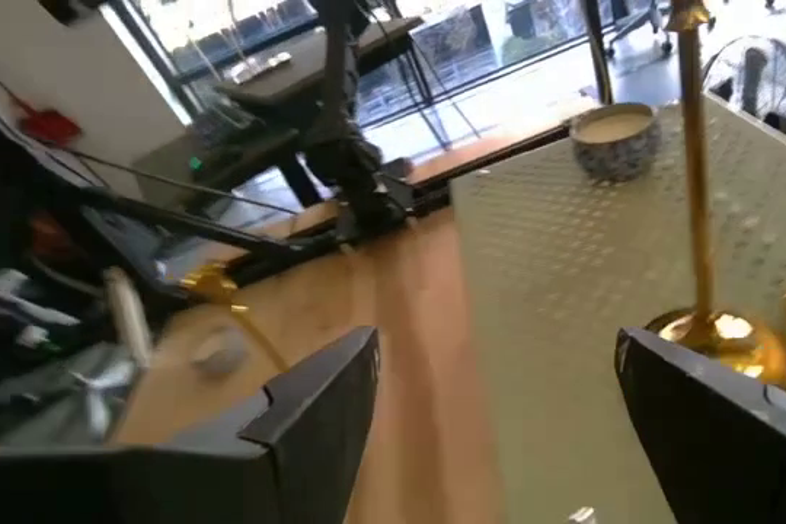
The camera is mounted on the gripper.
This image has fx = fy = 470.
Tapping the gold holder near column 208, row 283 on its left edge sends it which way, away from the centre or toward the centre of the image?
toward the centre
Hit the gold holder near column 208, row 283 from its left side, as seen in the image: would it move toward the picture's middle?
yes
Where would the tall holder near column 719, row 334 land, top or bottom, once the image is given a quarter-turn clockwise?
bottom
